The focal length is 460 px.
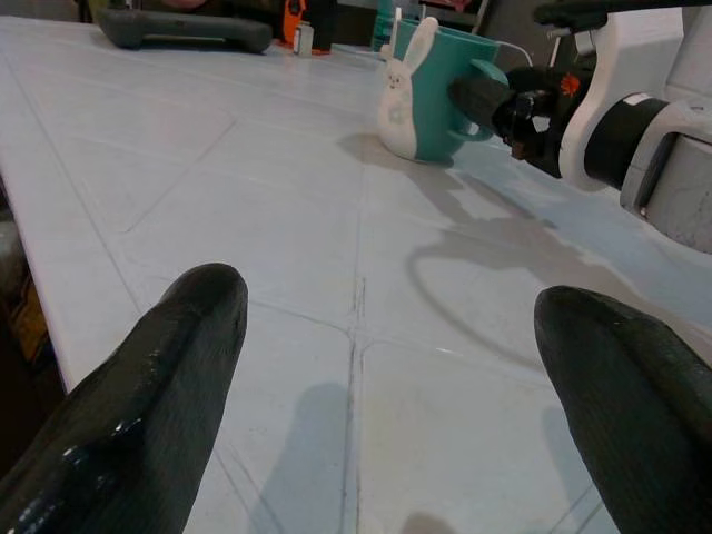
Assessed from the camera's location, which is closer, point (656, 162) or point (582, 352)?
point (582, 352)

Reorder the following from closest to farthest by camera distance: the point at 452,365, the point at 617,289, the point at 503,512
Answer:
the point at 503,512, the point at 452,365, the point at 617,289

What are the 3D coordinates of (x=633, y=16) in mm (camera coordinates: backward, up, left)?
(-205, 115, -125)

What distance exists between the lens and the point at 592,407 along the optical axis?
0.079m

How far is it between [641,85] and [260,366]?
0.724ft

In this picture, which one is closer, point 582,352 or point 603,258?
point 582,352

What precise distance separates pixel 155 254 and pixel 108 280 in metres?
0.025

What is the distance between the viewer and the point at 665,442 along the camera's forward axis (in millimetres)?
62

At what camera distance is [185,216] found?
0.229 meters

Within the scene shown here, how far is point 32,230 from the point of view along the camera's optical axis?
198mm

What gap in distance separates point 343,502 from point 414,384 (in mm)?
52

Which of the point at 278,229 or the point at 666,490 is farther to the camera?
the point at 278,229

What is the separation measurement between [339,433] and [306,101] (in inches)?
14.80

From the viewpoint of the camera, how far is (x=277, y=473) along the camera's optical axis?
12.6cm

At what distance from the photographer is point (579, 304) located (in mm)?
87

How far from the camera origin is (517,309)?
0.214 meters

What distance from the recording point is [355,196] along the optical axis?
11.24 inches

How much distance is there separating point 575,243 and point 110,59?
0.465 m

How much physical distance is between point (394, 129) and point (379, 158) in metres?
0.024

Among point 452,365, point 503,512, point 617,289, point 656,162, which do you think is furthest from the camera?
point 617,289

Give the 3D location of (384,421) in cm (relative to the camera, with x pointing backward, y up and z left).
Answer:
(-14.7, -5.0, -0.8)

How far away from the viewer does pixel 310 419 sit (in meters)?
0.143

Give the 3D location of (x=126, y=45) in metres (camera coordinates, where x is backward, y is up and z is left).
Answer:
(-0.494, 0.245, 0.259)
